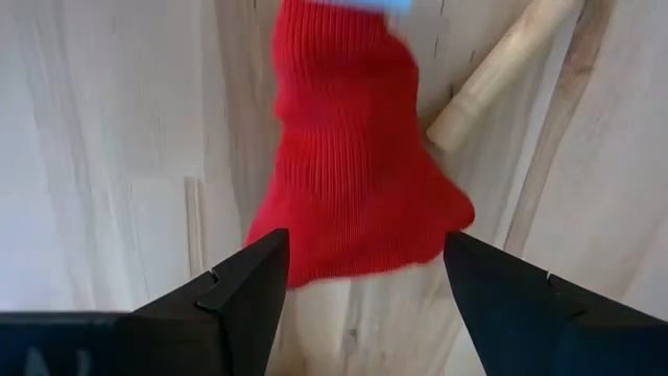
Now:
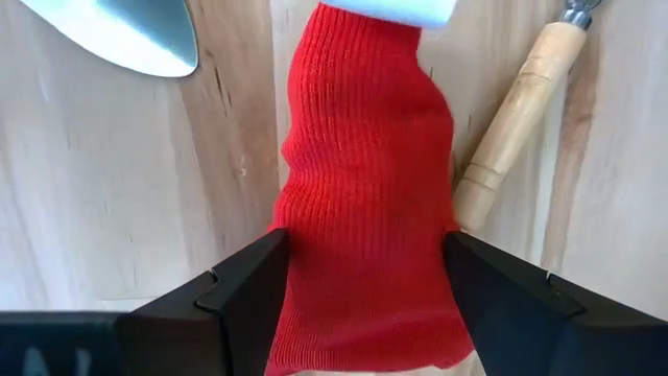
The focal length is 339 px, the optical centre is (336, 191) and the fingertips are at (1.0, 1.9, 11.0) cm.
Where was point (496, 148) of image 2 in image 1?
[484, 81]
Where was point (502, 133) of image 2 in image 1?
[493, 67]
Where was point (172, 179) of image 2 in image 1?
[198, 76]
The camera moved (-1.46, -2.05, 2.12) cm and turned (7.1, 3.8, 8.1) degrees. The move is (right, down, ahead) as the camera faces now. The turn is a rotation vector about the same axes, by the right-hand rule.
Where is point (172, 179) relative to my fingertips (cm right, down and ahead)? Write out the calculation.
In image 1: (198, 76)
Lens distortion: small
Without the rotation = (198, 76) rotated by (-7.1, -3.8, -8.1) degrees = (164, 140)
Shift in y = 140 − 179 = -39 px
Pixels from centre = 140 − 191 = -51 px
Depth = (focal length × move down − pixels from centre × move ahead) / shift = (339 × (-2.05) − (-51) × 2.12) / (-39) = (-694.95 − (-108.12)) / (-39) = -586.83 / (-39) = 15.0 cm
Right of the camera = (x − centre x) × depth / focal length = (172 − 336) × 15.0 / 339 = -7.3 cm
Down from the camera = (y − centre y) × depth / focal length = (179 − 191) × 15.0 / 339 = -0.5 cm
Offset = (right, down, depth) − fingertips = (-7.3, -0.5, 15.0) − (1.0, 1.9, 11.0) = (-8.3, -2.4, 4.0) cm
Between the fingers? no
